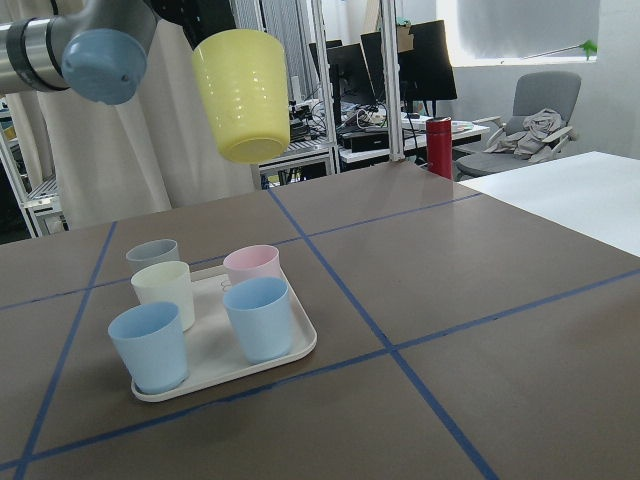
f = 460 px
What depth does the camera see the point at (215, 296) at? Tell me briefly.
Its depth is about 72.1 cm.
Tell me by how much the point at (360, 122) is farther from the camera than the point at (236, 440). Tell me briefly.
Something like 174.5 cm.
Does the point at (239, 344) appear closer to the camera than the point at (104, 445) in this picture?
No
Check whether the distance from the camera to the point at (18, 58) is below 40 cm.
No
